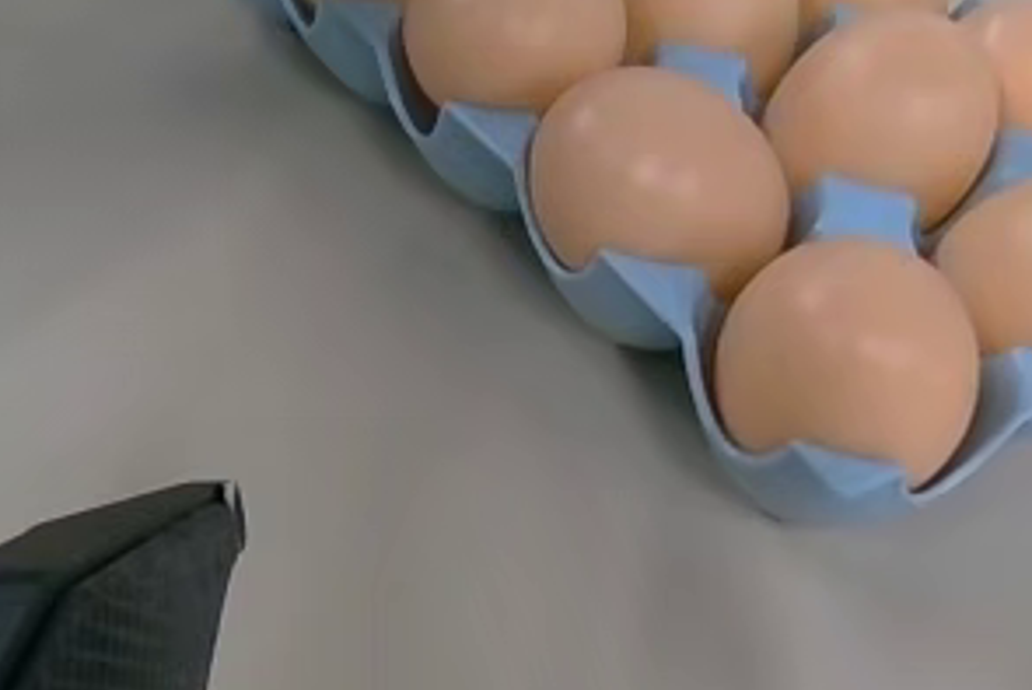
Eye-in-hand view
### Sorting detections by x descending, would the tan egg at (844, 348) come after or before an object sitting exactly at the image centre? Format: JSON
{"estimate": "before"}

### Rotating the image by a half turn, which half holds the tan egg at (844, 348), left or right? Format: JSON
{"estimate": "left"}

